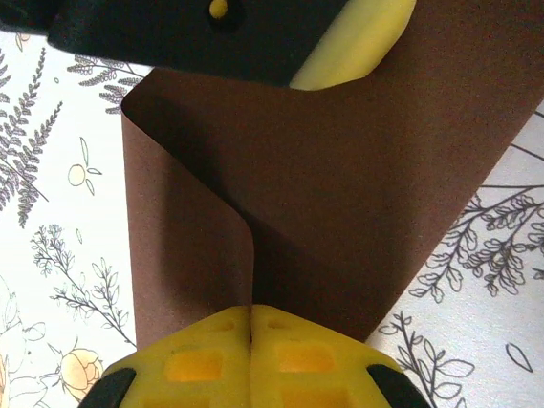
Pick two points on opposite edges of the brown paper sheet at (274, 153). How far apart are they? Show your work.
Real span ≈ 10.4 cm
Edges: (127, 162), (510, 140)
Span in the image = √((510 − 127)² + (162 − 140)²) = 384 px
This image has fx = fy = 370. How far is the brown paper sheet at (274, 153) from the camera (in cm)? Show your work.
Distance from the camera = focal length × real span / span in the image = 370 × 10.4 / 384 = 10.0 cm
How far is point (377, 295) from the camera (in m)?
0.09
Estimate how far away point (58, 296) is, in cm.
12.7
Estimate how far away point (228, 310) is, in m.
0.09
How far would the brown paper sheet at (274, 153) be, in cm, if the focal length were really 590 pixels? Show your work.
Distance from the camera = focal length × real span / span in the image = 590 × 10.4 / 384 = 16.0 cm
